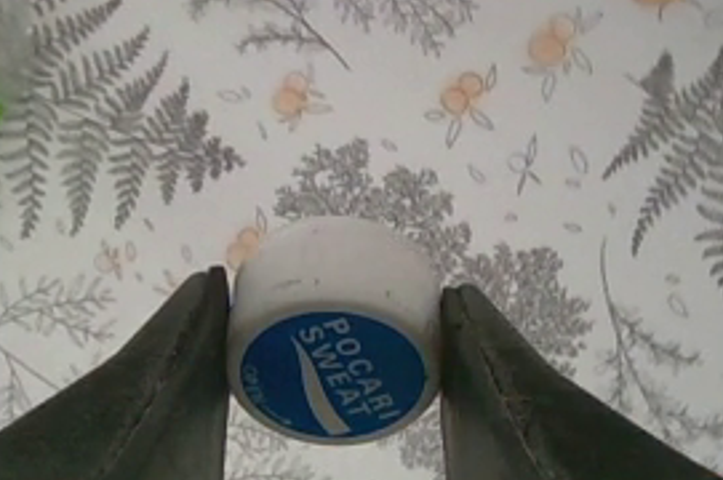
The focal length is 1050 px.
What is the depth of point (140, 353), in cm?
11.1
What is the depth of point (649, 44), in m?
0.367
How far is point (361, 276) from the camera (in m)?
0.134
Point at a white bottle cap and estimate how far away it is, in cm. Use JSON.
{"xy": [334, 305], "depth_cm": 13.2}
